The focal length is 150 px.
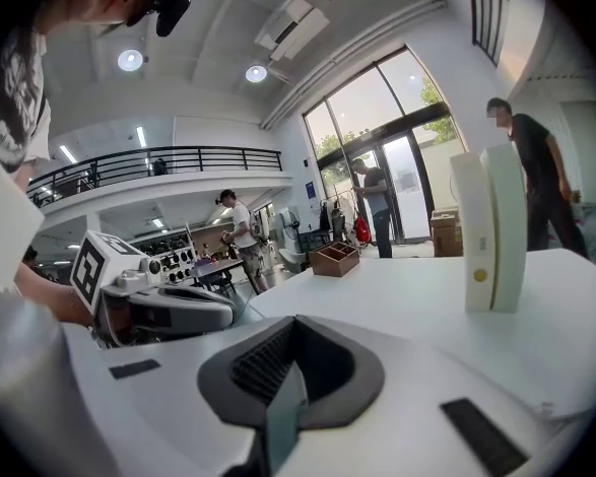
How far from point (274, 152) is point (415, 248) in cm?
484.8

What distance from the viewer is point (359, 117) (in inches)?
118.32

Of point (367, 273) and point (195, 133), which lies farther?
point (195, 133)

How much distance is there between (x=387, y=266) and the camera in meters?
0.606

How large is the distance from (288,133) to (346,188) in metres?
2.648

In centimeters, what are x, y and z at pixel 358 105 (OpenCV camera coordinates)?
(152.1, -328.5, 290.9)

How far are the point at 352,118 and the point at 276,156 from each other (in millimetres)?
2680

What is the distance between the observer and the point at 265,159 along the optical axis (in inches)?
177.89

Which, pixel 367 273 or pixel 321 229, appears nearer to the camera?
pixel 367 273

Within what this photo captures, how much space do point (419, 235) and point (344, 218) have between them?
1743 millimetres

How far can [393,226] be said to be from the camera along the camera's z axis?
10.465ft

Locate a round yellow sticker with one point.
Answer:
[480,275]

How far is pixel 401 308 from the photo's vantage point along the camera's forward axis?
324mm

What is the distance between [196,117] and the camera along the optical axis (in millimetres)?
3098

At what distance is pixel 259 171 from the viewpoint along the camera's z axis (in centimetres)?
408.5

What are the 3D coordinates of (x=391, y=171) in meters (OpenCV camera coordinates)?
(2.077, -1.495, 2.936)

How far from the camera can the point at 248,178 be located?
153.99 inches

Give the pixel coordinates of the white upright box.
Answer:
[472, 211]

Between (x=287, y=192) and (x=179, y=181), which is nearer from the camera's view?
(x=179, y=181)
